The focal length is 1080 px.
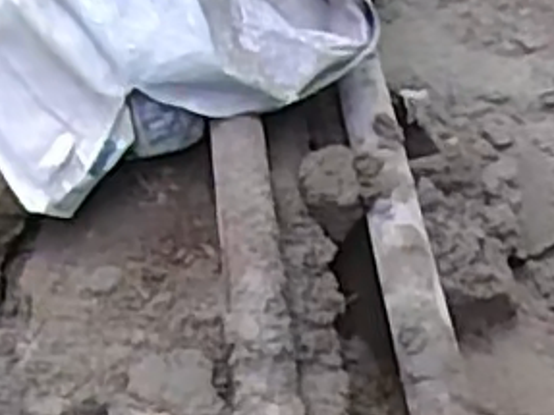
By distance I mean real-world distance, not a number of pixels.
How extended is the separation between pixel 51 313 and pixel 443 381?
37.9 centimetres

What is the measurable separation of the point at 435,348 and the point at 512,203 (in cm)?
27.5

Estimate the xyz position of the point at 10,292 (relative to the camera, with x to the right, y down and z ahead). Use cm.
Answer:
(-27.8, 8.9, 111.6)

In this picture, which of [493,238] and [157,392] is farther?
[493,238]

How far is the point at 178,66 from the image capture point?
0.93 m

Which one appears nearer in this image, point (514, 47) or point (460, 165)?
point (460, 165)

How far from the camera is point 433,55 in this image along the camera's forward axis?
1383mm

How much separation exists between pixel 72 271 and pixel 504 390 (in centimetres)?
42.4

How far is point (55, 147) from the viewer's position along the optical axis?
1.01 metres

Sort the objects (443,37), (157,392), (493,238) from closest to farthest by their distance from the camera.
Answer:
(157,392), (493,238), (443,37)

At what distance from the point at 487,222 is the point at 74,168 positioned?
1.313 feet

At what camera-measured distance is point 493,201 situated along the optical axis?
1073 mm

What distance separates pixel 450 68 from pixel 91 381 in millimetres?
641

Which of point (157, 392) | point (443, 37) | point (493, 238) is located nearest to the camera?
point (157, 392)

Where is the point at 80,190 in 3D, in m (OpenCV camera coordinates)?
(-0.180, -0.016, 0.975)

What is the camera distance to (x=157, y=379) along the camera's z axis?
915 millimetres

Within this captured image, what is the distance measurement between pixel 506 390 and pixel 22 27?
1.866 ft

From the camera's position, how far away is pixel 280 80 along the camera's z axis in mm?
967

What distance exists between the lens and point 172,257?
101.1cm

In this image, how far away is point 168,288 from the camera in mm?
996

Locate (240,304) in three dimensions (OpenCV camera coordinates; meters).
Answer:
(-0.029, 0.075, 0.842)

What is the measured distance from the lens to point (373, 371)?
1046 millimetres

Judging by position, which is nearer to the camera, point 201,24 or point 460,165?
point 201,24
